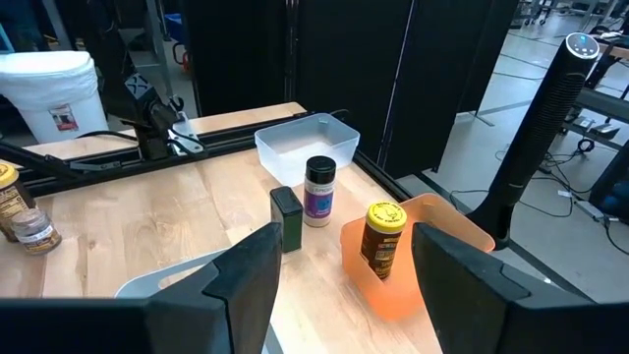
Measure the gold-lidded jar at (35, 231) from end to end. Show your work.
Physical span ~ 6.2 cm
Opposite edges: (22, 211), (48, 251)
Span in pixels = sqrt((48 - 22)**2 + (251 - 211)**2) = 48 px
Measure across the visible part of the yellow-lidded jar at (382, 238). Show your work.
Physical span ~ 4.2 cm
Opposite edges: (364, 233), (396, 243)
Span in pixels = sqrt((396 - 364)**2 + (243 - 233)**2) = 34 px
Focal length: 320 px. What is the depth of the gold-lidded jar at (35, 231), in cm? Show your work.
Distance from the camera = focal length * physical span / span in pixels = 320 * 6.2 / 48 = 41.3 cm
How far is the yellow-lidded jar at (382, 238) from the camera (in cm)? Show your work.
Distance from the camera = focal length * physical span / span in pixels = 320 * 4.2 / 34 = 39.5 cm
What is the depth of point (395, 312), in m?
0.39
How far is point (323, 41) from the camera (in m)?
1.32
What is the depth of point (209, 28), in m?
1.36
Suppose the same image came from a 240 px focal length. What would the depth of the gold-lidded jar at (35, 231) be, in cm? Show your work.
Distance from the camera = focal length * physical span / span in pixels = 240 * 6.2 / 48 = 31.0 cm
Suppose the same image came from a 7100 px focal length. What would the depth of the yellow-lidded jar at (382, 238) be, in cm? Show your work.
Distance from the camera = focal length * physical span / span in pixels = 7100 * 4.2 / 34 = 877.1 cm
